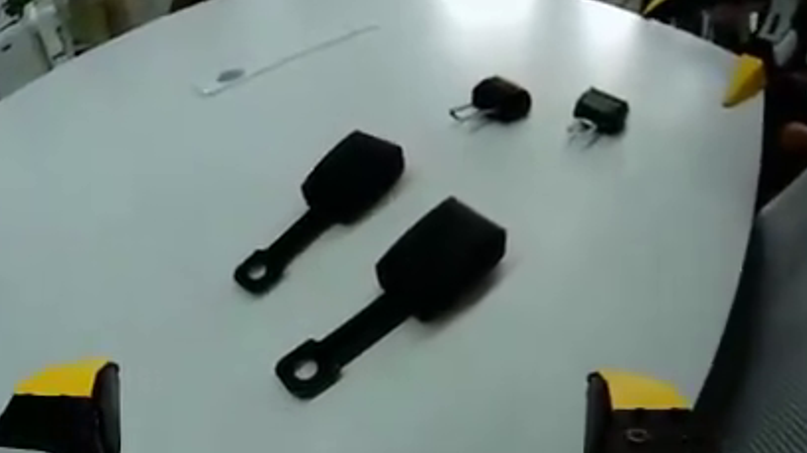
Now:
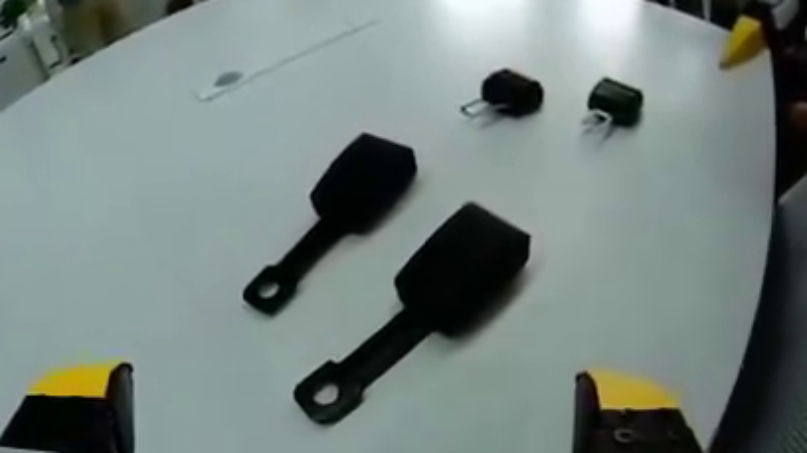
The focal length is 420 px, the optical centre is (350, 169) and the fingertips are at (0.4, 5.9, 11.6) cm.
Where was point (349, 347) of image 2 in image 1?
[329, 327]
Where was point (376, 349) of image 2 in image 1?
[356, 329]
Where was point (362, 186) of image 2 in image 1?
[352, 180]
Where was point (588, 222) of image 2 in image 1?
[566, 223]
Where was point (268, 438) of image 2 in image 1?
[248, 410]
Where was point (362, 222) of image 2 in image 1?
[350, 213]
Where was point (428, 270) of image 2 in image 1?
[407, 258]
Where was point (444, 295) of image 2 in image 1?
[422, 283]
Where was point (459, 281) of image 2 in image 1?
[437, 271]
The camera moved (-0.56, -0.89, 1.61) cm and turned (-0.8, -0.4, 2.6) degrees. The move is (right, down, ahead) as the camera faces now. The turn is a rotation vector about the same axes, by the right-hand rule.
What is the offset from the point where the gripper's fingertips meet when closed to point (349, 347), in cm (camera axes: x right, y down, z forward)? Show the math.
Match in image 1: (329, 327)
Lens distortion: too large to triangulate
Depth by eye ≈ 22.9 cm
Right of the camera ≈ -0.1 cm
Down from the camera ≈ 10.3 cm
From the fingertips = (right, down, depth) − fingertips = (-0.1, 10.3, 22.9) − (0.4, 5.9, 11.6) = (-0.5, 4.4, 11.3) cm
Between the fingers? no
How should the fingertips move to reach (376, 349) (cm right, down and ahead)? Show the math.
Match in image 1: (356, 329)
Lens distortion: too large to triangulate
Depth by eye ≈ 21.8 cm
Right of the camera ≈ 1.5 cm
Down from the camera ≈ 10.0 cm
From the fingertips = (right, down, depth) − fingertips = (1.5, 10.0, 21.8) − (0.4, 5.9, 11.6) = (1.1, 4.1, 10.2) cm
Between the fingers? no
